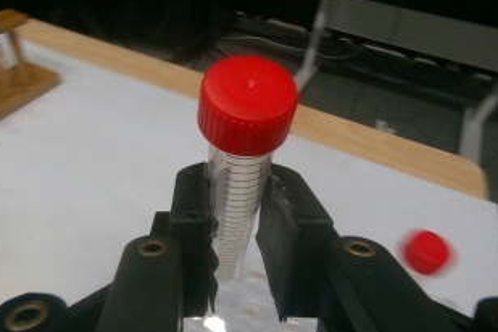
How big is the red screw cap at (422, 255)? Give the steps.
Physical span ≈ 2.1 cm
Endpoints: (411, 266), (441, 237)
Span in pixels = √((441 - 411)² + (266 - 237)²) = 42 px
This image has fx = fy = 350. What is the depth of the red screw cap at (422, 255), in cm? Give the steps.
Distance from the camera = focal length × physical span / span in pixels = 350 × 2.1 / 42 = 17.5 cm
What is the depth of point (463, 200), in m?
0.360
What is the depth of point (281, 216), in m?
0.082
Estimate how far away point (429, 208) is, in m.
0.352
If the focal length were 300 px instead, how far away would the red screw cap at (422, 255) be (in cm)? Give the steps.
Distance from the camera = focal length × physical span / span in pixels = 300 × 2.1 / 42 = 15.0 cm
